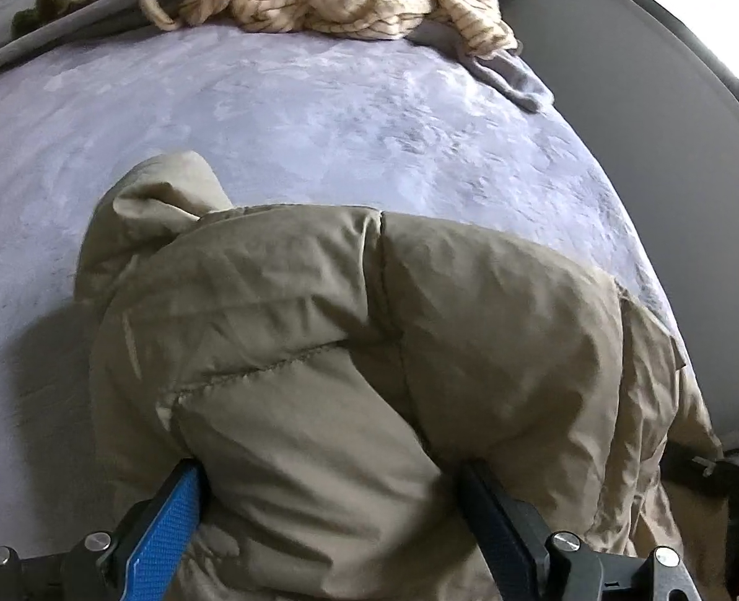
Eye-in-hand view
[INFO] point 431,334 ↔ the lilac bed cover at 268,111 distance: 30 cm.
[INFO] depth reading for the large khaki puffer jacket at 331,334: 11 cm.
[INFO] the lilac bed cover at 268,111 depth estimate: 32 cm.
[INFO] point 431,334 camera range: 11 cm.
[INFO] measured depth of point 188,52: 36 cm.
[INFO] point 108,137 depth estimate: 26 cm.
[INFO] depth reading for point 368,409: 11 cm.
